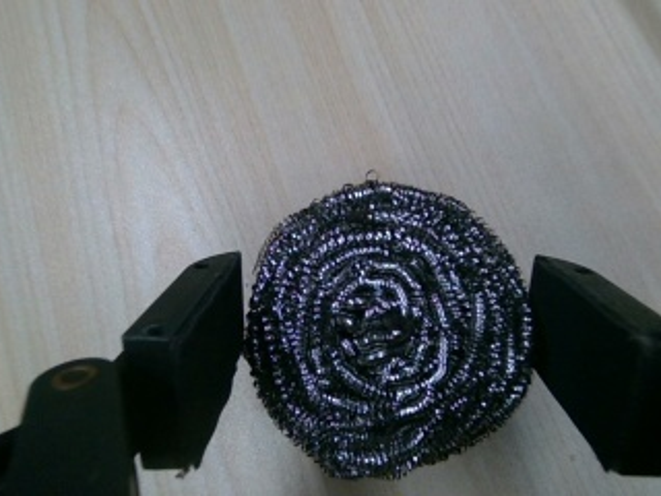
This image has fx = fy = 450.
How broad is the round steel wool scourer? I need it in centimeters. No need to be exact.
5 cm.
The round steel wool scourer — depth? I need it in centimeters. No need to be exact.
8 cm.
